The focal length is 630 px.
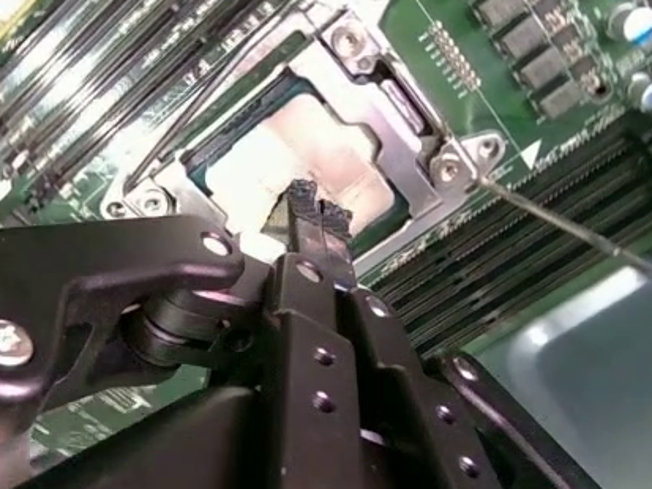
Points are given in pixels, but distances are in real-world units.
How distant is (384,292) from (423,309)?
0.01m

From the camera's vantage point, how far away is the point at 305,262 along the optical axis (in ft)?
0.40

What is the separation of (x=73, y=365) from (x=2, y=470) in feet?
0.09

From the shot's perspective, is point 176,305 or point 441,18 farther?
point 441,18

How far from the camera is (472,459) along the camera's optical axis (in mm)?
86

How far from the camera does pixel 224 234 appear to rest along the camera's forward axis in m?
0.12

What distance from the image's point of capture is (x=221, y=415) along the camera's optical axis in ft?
0.26

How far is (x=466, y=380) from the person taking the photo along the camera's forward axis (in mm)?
116

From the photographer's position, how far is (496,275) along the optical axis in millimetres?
205

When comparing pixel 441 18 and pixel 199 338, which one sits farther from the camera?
pixel 441 18

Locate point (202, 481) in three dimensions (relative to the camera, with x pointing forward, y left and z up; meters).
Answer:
(0.068, 0.014, -0.027)

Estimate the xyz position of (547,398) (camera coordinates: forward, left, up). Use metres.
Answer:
(0.197, -0.067, -0.047)

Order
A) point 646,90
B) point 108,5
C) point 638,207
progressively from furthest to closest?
point 638,207 > point 646,90 > point 108,5

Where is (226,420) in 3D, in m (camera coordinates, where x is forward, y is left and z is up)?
(0.079, 0.013, -0.023)

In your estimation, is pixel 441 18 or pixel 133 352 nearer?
pixel 133 352

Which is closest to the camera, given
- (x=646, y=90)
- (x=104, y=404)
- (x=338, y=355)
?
(x=338, y=355)

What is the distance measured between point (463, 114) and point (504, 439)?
10.0 centimetres

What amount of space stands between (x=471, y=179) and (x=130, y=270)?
12.0 cm

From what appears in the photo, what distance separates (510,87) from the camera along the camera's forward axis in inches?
7.01

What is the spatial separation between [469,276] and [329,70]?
0.268ft

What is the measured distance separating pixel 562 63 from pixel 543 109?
12mm

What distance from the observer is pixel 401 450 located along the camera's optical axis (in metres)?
0.09

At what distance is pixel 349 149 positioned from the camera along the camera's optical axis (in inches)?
6.84
